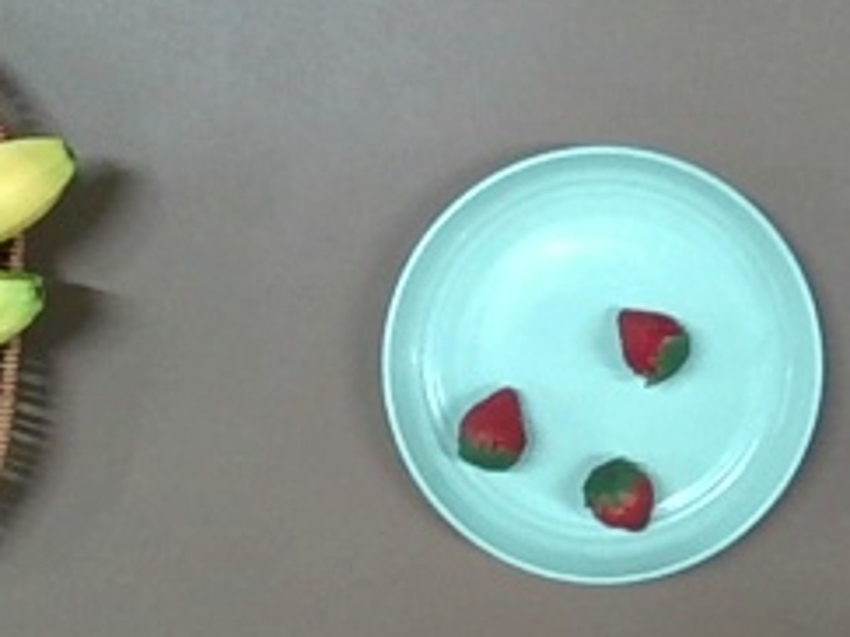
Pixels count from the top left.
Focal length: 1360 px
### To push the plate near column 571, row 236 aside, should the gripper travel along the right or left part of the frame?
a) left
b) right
b

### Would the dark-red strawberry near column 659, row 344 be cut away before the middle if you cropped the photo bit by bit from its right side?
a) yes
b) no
a

